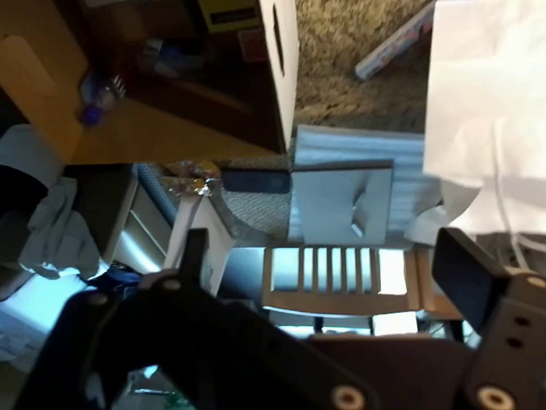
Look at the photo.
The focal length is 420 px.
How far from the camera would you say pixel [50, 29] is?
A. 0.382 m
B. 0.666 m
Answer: B
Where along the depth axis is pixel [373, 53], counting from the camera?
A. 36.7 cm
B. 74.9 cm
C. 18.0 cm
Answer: B
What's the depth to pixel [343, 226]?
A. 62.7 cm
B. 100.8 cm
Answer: B
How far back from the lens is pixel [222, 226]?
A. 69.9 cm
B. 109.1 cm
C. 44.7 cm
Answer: B
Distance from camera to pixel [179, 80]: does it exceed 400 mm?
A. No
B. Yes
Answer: B
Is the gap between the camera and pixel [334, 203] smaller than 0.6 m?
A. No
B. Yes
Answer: A
